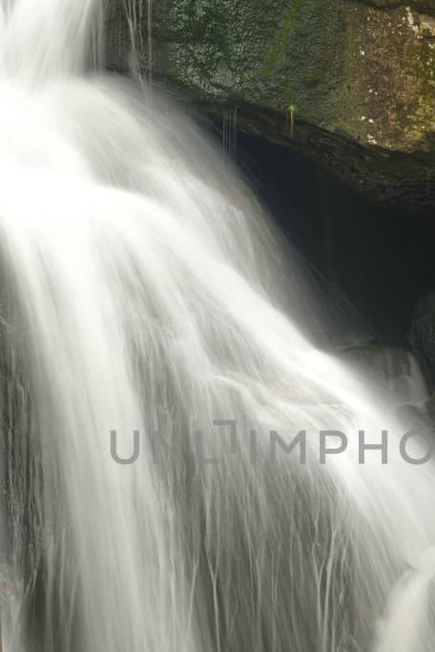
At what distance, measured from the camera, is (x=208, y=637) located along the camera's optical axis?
6.06 metres

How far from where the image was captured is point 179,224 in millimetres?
8747

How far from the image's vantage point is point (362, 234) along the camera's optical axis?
10.9 metres

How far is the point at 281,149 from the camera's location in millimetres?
10131

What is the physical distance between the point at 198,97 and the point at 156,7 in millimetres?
879

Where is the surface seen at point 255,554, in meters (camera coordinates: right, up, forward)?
(0.24, -1.48, 6.31)

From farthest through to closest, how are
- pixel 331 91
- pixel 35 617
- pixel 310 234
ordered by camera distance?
pixel 310 234 > pixel 331 91 > pixel 35 617

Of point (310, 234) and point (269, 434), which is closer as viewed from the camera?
point (269, 434)

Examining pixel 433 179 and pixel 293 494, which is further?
pixel 433 179

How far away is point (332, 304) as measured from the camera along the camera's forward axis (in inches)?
396

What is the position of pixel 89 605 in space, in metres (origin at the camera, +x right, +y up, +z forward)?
(-0.78, -1.71, 6.00)

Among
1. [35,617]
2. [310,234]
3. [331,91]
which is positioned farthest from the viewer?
[310,234]

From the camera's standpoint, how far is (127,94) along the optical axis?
9.57 metres

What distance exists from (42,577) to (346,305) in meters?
5.29

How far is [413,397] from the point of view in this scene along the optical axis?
9.74m

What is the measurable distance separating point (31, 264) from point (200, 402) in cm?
152

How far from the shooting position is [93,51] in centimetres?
972

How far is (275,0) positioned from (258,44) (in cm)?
37

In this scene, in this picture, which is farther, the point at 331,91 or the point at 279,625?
the point at 331,91

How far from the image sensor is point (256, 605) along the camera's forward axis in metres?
6.16

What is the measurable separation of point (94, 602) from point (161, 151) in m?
4.65

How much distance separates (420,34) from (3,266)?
3890mm

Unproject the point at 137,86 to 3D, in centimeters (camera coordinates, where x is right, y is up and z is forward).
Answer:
(-70, 216, 952)
